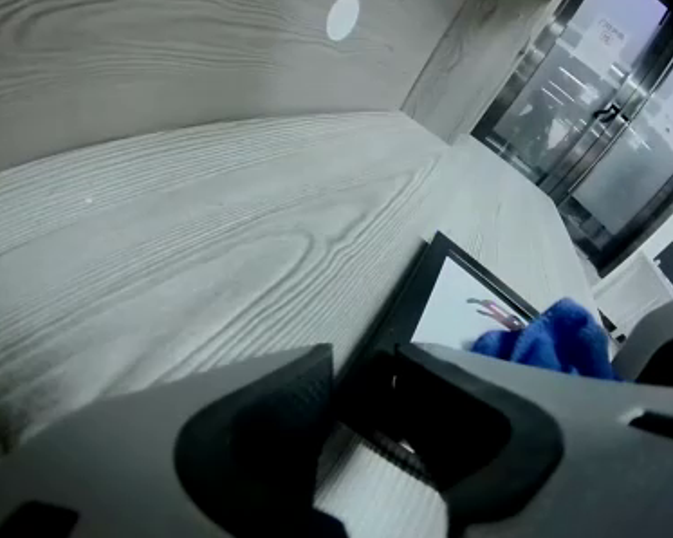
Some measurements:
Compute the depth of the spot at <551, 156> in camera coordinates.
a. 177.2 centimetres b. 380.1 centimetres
a
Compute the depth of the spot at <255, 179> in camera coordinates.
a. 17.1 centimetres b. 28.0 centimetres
a
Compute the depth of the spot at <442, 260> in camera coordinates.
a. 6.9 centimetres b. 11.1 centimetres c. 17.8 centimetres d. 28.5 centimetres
c
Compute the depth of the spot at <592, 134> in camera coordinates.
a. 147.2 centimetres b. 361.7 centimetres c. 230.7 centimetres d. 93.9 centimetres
a
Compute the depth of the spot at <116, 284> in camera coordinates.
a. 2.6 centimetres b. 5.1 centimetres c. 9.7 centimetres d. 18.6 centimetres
c
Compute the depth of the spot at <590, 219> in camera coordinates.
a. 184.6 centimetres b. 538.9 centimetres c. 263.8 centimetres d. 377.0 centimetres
a
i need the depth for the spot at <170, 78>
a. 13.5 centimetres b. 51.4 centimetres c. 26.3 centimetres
a
